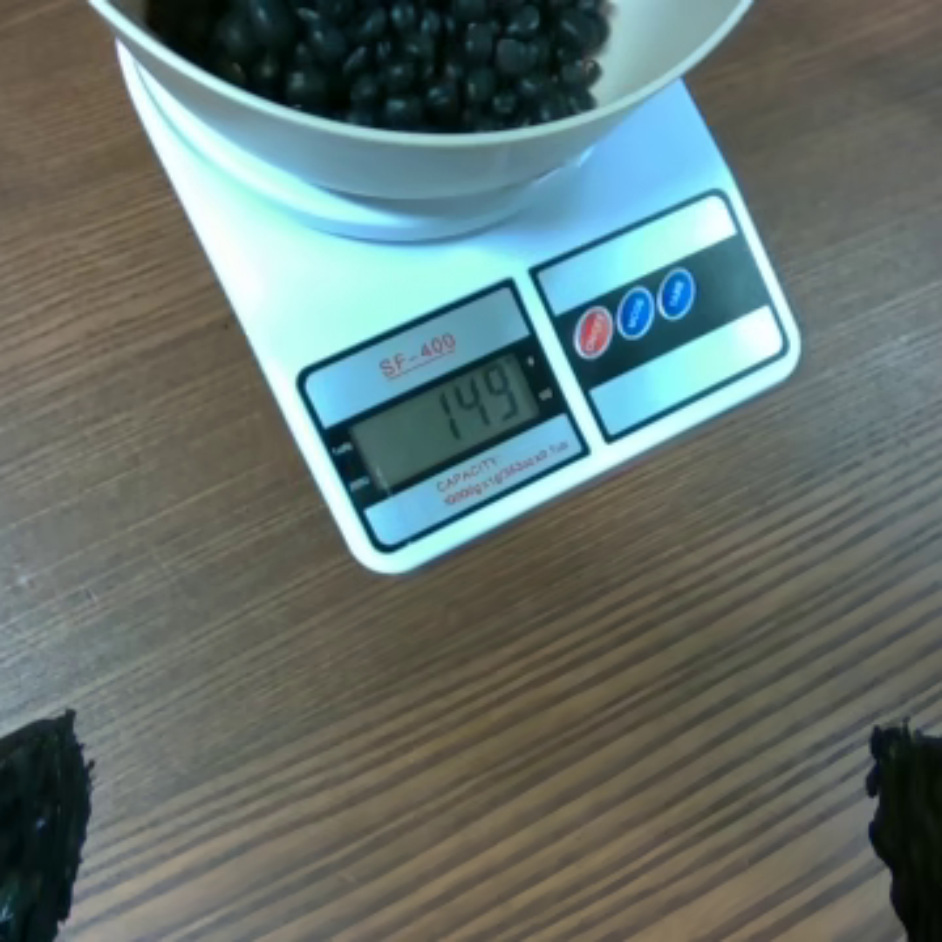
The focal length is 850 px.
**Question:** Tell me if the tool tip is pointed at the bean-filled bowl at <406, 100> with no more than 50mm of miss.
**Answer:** no

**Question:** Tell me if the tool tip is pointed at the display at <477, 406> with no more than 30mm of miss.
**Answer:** yes

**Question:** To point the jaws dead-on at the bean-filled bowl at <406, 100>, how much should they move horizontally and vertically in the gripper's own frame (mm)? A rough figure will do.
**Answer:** left by 22mm, up by 63mm

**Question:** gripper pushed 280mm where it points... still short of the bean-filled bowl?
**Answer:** no

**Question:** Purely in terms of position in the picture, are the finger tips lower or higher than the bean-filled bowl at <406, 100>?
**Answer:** lower

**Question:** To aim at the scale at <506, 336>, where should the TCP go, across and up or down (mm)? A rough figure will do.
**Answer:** right by 2mm, up by 0mm

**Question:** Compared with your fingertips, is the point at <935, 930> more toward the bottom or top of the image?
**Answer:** bottom

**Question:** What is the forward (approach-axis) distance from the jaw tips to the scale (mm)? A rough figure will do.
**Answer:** 165mm

